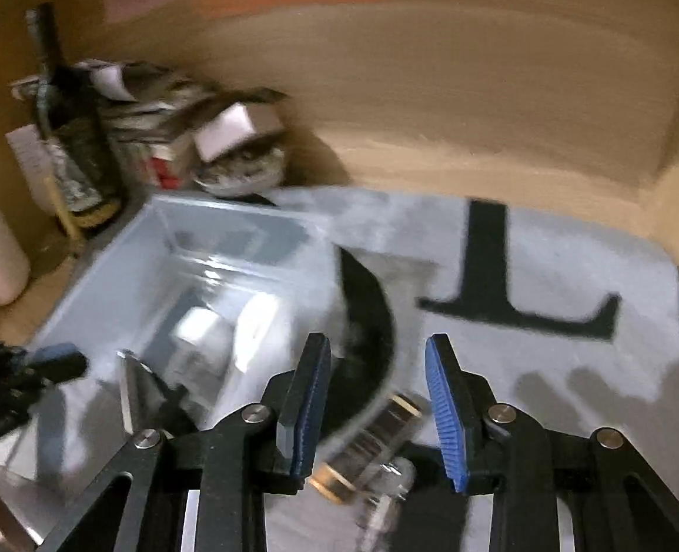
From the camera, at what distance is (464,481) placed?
2.54 inches

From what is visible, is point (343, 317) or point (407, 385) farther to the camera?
point (343, 317)

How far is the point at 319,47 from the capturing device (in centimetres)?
31.7

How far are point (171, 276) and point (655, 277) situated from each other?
43.3 centimetres

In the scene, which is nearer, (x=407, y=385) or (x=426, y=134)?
(x=407, y=385)

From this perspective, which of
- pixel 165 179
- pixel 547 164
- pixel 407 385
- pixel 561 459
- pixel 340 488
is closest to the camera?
pixel 561 459

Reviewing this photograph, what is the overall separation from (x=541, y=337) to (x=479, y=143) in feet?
0.690

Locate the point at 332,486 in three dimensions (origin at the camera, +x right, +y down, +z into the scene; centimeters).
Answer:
(-0.6, 11.6, 17.7)

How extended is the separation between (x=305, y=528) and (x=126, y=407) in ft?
0.465

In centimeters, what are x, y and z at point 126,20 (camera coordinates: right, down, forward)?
(-29.8, -33.0, 33.2)

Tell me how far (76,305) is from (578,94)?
1.508 ft

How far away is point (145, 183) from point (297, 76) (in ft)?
0.684

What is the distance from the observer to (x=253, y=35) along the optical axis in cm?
32.3

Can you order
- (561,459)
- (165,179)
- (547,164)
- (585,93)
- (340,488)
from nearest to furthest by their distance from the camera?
(561,459) < (340,488) < (585,93) < (547,164) < (165,179)

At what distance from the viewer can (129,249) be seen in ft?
0.828

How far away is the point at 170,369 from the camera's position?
246mm

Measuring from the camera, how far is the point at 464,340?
0.804 ft

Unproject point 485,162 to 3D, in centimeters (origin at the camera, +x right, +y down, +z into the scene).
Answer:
(15.4, -12.0, 35.0)

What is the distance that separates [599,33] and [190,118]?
0.418 meters

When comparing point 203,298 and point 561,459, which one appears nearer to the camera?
point 561,459

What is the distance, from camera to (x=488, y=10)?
24.0 cm

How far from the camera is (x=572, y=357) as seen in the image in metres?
0.220

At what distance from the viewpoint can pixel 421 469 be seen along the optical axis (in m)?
0.186
